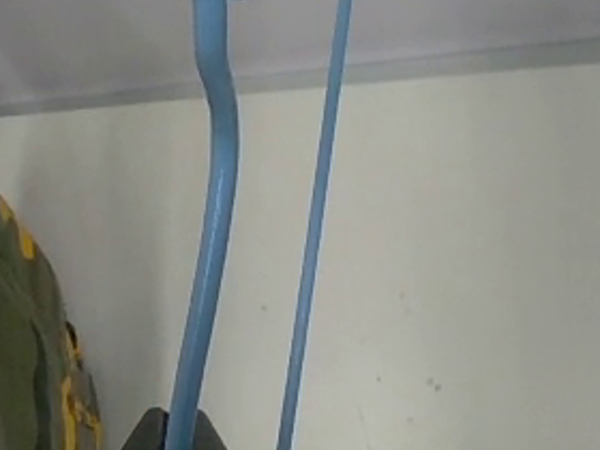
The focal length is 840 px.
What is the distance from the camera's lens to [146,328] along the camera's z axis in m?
0.56

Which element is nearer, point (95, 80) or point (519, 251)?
point (519, 251)

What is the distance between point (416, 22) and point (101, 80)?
0.23 meters

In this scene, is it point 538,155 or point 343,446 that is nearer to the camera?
point 343,446

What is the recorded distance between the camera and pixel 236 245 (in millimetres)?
583

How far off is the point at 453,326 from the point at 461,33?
21.3 centimetres

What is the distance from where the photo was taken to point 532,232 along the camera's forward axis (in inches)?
22.44

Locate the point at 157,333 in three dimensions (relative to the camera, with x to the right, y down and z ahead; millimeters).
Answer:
(-97, 73, 558)

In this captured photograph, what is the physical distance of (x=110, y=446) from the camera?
0.52m

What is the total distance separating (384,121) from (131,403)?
266 mm

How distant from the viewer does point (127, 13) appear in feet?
1.90

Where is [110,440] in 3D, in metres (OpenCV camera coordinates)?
(-0.123, 0.140, 0.525)

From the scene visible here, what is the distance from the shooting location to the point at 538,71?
62.5 cm

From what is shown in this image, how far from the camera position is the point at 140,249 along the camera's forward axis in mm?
587

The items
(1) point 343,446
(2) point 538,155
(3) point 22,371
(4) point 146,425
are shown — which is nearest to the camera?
(4) point 146,425

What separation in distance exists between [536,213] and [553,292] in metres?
0.06

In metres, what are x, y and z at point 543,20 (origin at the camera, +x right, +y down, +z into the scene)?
(0.164, -0.138, 0.618)

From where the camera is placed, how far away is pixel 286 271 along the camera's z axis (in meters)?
0.57

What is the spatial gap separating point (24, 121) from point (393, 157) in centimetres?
28.3

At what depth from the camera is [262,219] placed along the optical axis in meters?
0.59

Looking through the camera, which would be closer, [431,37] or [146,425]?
[146,425]

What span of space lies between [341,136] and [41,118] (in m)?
0.23

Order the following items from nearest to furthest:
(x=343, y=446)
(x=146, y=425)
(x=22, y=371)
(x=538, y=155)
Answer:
1. (x=146, y=425)
2. (x=22, y=371)
3. (x=343, y=446)
4. (x=538, y=155)
